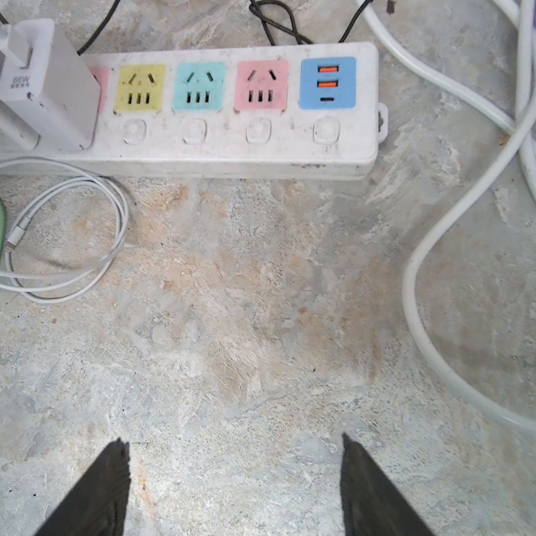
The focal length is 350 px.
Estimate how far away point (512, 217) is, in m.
0.222
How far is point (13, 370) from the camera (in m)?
0.254
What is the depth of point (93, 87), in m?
0.240
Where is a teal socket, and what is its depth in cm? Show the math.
Location: (203, 86)
Edge pixels: (175, 86), (225, 86)
Size in pixels = 225 − 175 = 50 px
Real size ≈ 3.5 cm
Distance from the camera = focal length × real size / size in pixels = 350 × 3.5 / 50 = 24.5 cm
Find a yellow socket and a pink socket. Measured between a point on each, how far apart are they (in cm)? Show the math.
Yellow socket: pixel (141, 89), depth ≈ 24.6 cm
Pink socket: pixel (262, 86), depth ≈ 23.3 cm
Gap across the image ≈ 8.3 cm
Depth gap = 24.6 − 23.3 = 1.3 cm
Distance = √(gap across the image² + depth gap²) = √(8.3² + 1.3²) = 8.4 cm
